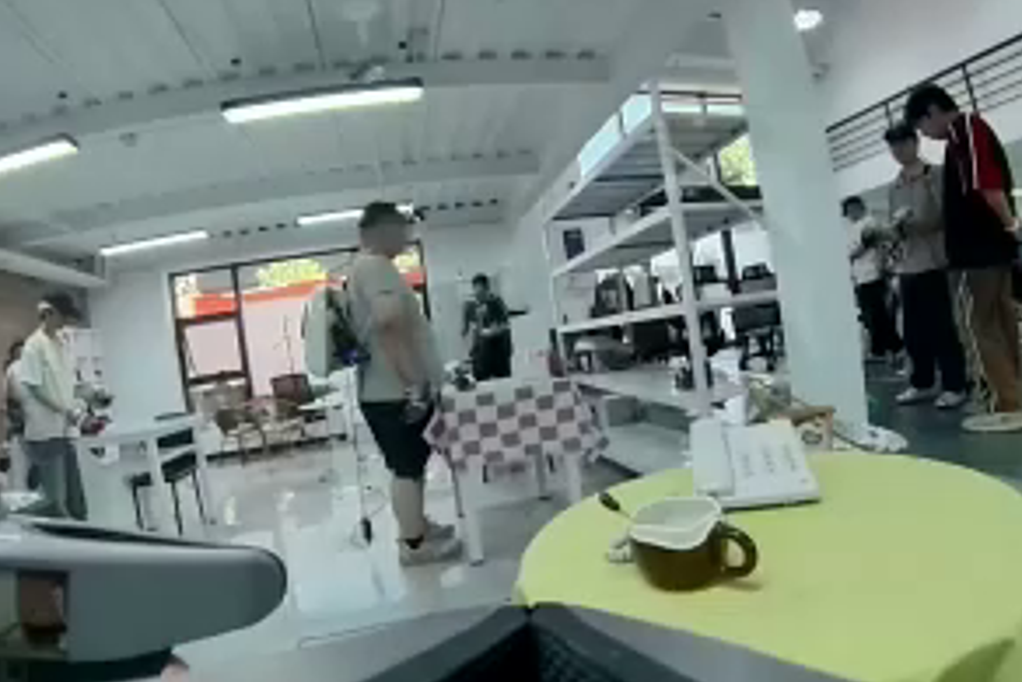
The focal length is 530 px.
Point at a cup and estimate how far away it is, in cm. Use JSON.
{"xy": [684, 547], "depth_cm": 46.2}
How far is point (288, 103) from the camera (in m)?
2.62
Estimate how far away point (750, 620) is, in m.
0.40
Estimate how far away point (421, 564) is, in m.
2.33
